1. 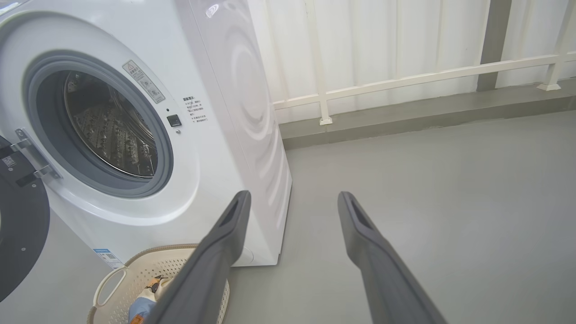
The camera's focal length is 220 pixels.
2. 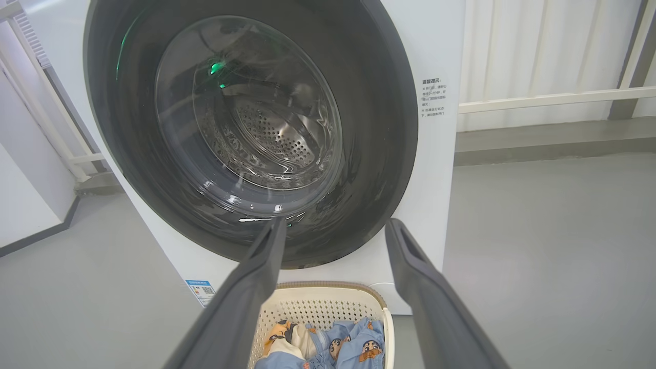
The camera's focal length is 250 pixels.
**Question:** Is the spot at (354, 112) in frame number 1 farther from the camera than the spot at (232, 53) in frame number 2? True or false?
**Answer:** True

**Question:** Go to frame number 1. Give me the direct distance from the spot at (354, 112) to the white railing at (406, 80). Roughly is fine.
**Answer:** 13 in

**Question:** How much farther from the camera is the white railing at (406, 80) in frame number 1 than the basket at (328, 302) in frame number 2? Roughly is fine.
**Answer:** 23 in

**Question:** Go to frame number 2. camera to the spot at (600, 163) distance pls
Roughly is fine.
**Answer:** 38 in

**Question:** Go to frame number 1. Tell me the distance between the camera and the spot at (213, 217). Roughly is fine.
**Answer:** 21 in

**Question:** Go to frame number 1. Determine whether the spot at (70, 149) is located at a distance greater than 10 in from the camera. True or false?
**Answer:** True

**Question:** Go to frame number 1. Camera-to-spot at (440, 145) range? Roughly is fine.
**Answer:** 39 in

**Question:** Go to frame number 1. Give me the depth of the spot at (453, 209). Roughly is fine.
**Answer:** 26 in

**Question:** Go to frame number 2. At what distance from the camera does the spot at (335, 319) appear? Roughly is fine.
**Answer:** 22 in

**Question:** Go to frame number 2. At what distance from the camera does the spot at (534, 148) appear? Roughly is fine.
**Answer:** 41 in

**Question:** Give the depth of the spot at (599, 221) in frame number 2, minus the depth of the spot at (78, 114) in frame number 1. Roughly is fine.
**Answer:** 5 in

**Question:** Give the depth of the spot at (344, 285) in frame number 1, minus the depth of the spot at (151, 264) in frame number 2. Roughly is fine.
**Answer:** -14 in

